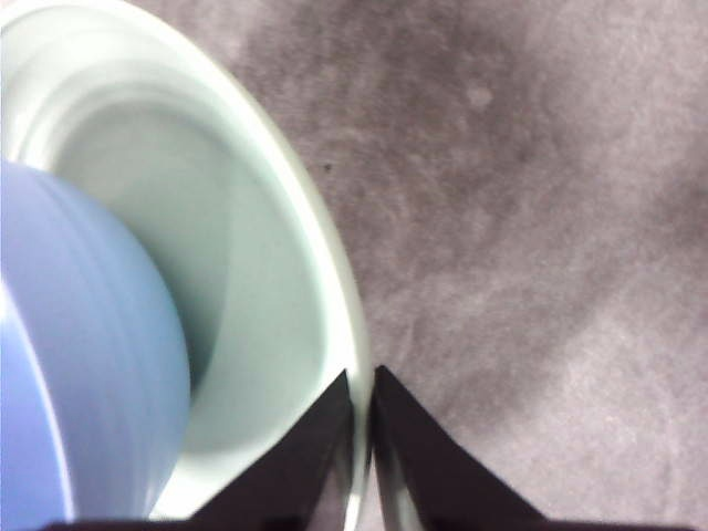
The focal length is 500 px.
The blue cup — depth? approximately 4.4 inches
